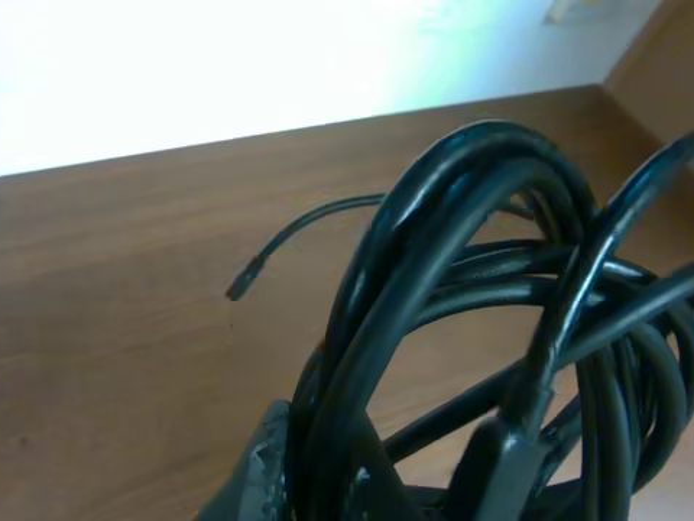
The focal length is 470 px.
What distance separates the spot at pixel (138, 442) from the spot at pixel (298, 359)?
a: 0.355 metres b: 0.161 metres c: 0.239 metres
b: 0.161 metres
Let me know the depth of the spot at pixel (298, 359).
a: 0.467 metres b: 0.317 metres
a: 0.467 metres
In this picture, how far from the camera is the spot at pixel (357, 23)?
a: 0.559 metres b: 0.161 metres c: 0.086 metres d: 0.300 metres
a: 0.559 metres
